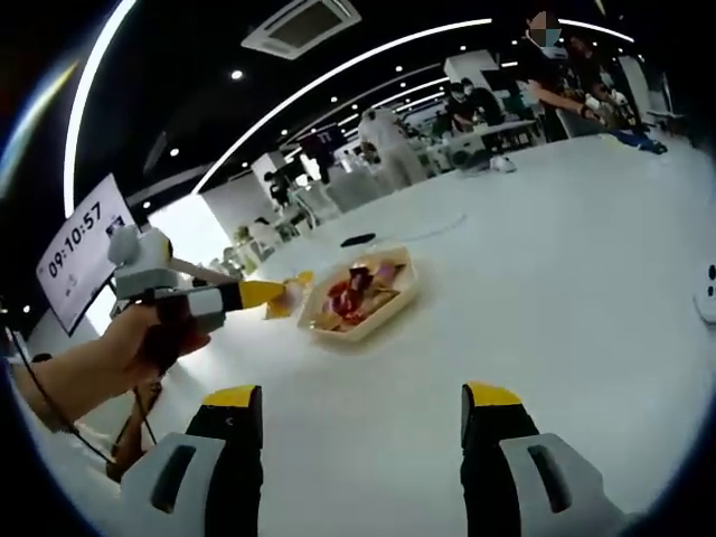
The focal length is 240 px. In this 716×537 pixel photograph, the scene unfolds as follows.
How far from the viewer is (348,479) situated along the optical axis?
0.482 feet

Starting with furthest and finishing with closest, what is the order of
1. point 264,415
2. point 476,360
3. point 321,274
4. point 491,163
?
point 491,163
point 321,274
point 264,415
point 476,360

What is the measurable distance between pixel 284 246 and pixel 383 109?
1757mm

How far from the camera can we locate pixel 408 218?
0.623 m

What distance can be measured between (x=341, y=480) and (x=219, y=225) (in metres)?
5.723

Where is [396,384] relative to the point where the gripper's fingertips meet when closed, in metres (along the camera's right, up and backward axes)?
(0.023, -0.052, -0.092)

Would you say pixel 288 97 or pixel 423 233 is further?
pixel 288 97

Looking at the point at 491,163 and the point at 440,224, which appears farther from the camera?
the point at 491,163

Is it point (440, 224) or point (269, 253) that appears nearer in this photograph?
point (440, 224)

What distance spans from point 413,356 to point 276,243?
3553 millimetres

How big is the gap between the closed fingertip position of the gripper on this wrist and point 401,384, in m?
0.106

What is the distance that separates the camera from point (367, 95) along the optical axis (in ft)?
15.067

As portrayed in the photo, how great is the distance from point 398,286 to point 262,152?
631.4 centimetres

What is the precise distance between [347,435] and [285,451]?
77 mm

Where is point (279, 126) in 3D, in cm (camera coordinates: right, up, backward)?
(-191.4, 346.8, -441.6)

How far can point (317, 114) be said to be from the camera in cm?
467.4

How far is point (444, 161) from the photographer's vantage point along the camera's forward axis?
9.183 ft

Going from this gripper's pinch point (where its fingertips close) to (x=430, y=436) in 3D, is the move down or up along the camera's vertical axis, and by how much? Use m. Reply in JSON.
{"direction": "down", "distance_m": 0.074}

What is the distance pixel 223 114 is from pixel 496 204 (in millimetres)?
4247

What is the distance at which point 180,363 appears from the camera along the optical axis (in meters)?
0.582

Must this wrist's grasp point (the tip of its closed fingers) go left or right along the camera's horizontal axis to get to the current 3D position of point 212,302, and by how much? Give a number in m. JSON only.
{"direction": "left", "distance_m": 0.142}

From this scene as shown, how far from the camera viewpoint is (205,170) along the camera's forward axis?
3888 millimetres

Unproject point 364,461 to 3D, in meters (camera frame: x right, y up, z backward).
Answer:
(0.002, -0.158, -0.159)

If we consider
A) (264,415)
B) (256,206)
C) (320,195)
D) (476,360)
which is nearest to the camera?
(476,360)

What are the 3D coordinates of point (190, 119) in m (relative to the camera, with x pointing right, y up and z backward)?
(-2.531, 2.339, -2.198)

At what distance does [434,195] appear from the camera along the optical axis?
0.706 meters

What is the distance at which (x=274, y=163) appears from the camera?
5.104 metres
